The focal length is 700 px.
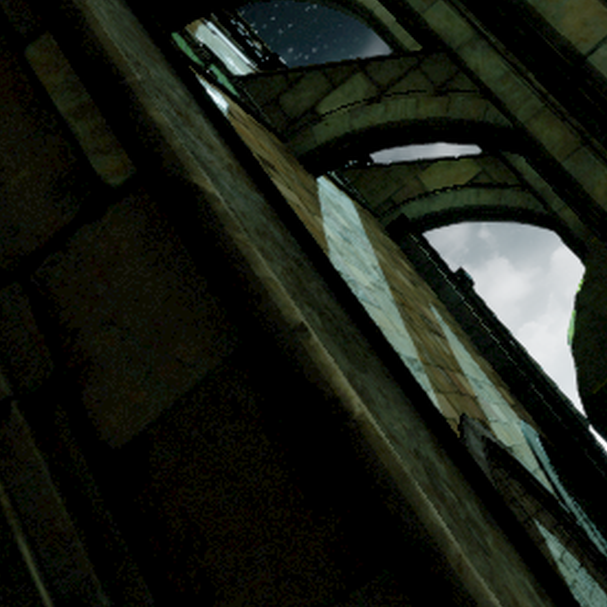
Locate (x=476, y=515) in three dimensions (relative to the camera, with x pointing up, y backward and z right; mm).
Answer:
(-444, -1483, 373)

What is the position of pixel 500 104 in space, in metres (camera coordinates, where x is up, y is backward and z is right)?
(2.93, -9.75, 2.89)

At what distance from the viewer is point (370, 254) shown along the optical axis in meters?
10.6

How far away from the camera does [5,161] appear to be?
5.75 ft

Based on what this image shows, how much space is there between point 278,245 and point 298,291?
7.6 inches

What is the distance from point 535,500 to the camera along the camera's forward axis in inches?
314

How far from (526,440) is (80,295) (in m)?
9.65

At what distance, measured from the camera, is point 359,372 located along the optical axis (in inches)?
60.2

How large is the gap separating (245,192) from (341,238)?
7.64m

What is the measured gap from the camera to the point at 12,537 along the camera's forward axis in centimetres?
144

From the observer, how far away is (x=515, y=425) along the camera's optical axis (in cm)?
1047

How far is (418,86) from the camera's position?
34.3ft

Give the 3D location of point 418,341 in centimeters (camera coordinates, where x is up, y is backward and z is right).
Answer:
(-46, -870, 148)

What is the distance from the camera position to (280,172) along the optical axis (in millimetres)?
9089

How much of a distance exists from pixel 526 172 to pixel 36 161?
1334 centimetres

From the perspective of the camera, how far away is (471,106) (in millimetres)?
9995
